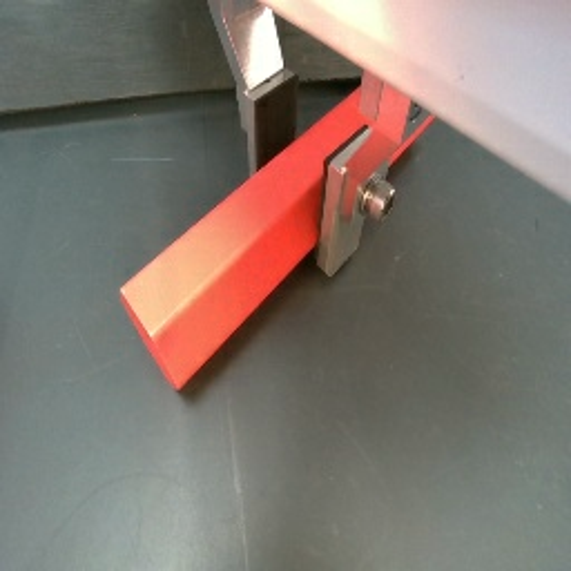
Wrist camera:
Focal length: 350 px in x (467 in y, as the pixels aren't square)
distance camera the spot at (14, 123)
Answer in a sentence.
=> The spot at (14, 123) sits about 176 millimeters away.
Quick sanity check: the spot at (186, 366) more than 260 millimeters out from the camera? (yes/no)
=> no
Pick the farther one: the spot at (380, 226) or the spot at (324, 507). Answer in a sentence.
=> That's the spot at (380, 226).
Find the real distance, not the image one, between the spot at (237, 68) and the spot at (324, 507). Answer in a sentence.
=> That's roughly 118 millimeters.
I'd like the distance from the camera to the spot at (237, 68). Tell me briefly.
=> 129 millimeters or so.
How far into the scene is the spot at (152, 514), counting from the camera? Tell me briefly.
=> Estimated at 105 millimeters.
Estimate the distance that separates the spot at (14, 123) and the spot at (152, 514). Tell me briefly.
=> Roughly 166 millimeters.
